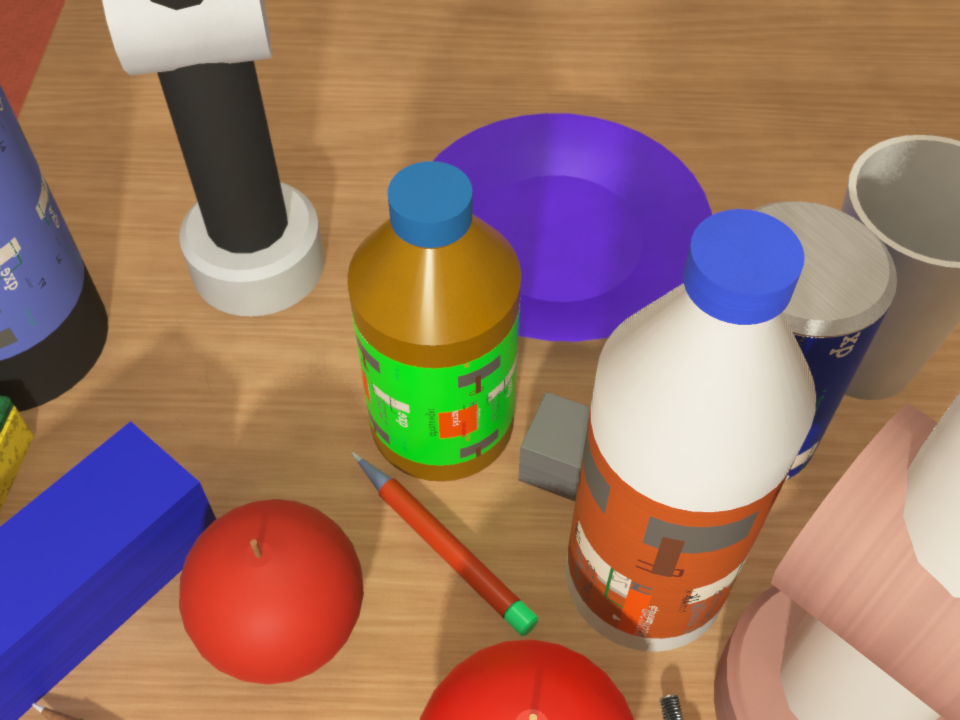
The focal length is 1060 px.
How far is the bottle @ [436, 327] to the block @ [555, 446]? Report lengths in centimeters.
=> 9.4 centimetres.
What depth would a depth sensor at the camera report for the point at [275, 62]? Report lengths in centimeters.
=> 64.5 centimetres.
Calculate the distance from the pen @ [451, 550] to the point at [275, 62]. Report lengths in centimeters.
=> 34.5 centimetres.
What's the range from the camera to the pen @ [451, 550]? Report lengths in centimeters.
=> 45.0 centimetres.
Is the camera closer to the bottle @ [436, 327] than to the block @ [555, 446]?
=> Yes.
